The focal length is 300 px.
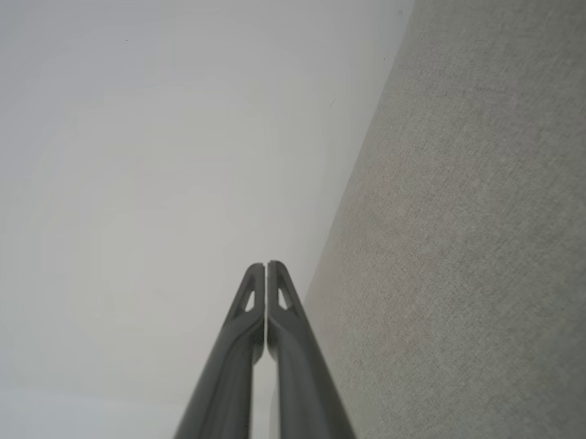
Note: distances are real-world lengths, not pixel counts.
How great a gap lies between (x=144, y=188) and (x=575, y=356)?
22.38 inches

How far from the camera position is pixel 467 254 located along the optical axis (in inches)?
7.40

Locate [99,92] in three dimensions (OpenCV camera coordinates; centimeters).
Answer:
(-30.8, -20.3, 44.5)

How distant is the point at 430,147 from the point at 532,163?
8.7cm

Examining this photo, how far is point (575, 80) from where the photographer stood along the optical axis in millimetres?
144

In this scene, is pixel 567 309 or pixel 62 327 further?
pixel 62 327

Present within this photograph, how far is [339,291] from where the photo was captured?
358 mm

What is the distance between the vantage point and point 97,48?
1.367 feet

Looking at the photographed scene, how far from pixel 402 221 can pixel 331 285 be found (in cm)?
16.1

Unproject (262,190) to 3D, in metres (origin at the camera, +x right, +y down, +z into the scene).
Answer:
(-0.062, -0.059, 0.613)

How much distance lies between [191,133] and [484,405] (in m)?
0.51

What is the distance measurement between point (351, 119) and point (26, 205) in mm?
623

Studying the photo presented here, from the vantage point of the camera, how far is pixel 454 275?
194 millimetres

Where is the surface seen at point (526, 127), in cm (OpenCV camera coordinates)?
(12.0, -4.8, 16.4)

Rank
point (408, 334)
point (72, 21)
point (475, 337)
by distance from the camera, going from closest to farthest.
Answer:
point (475, 337), point (408, 334), point (72, 21)

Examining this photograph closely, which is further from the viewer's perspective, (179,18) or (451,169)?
(179,18)

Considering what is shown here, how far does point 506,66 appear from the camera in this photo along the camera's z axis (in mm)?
183

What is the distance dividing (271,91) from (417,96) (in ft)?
1.03

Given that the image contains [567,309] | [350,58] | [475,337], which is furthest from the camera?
[350,58]

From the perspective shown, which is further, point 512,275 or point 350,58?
point 350,58

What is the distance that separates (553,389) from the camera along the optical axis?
136 mm

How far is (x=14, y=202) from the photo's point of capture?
1.615 ft

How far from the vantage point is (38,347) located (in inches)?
25.03
